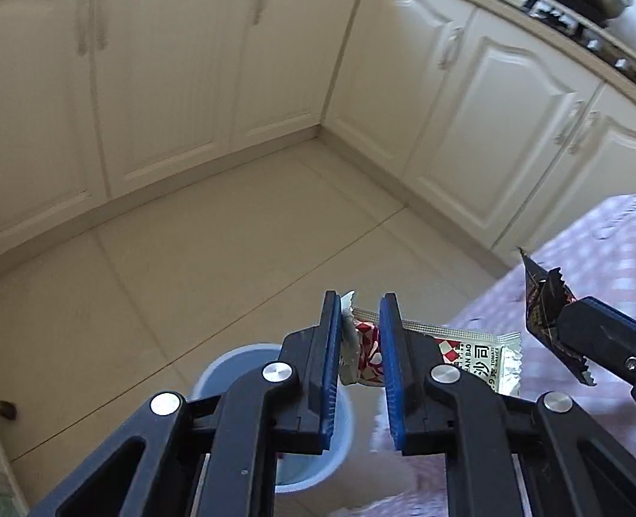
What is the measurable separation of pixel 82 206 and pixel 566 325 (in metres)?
1.03

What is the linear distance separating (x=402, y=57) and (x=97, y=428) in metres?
1.29

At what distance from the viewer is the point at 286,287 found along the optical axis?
3.167 feet

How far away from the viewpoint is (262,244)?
1.04 metres

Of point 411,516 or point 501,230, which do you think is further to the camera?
point 501,230

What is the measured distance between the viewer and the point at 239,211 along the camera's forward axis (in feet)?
3.59

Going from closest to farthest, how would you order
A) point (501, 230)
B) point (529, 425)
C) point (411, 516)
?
point (529, 425) < point (411, 516) < point (501, 230)

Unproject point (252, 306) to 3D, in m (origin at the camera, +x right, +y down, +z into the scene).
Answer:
(-0.164, 0.121, 0.907)

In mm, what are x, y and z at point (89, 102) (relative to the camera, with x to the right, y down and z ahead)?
(-525, -323, 649)

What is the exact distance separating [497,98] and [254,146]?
797mm

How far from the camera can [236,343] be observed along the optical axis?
2.740ft

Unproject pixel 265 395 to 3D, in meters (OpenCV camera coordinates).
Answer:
(-0.012, 0.030, 0.075)

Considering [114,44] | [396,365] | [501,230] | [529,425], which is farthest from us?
[501,230]

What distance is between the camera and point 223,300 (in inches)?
35.32

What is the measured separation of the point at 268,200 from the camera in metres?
1.15

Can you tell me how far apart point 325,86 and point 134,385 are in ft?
3.71

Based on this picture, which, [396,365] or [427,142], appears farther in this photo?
[427,142]

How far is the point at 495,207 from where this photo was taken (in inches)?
40.22

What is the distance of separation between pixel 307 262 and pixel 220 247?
0.25 metres

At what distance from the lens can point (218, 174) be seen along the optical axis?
3.840 feet

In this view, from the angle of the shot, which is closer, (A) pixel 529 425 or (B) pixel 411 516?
(A) pixel 529 425

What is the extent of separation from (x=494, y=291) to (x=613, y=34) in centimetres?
124.3

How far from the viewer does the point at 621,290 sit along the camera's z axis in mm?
195
